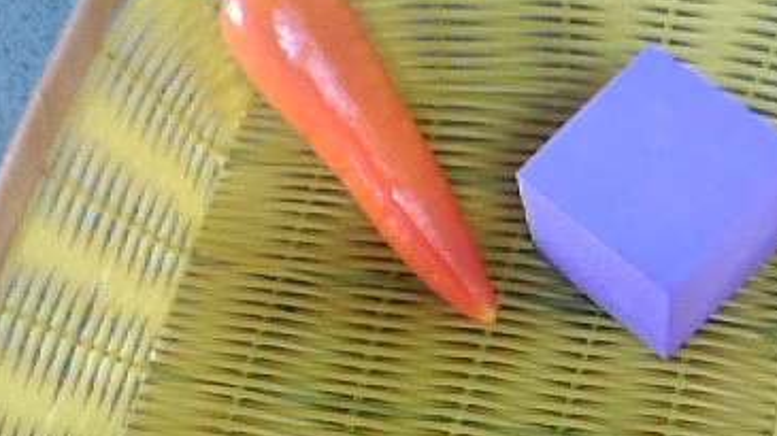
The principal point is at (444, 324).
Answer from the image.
Q1. Tell me the coordinates of the toy carrot in the camera's frame of reference, where the axes are x right, y down, z forward, in m.
A1. (-0.049, -0.094, 0.337)

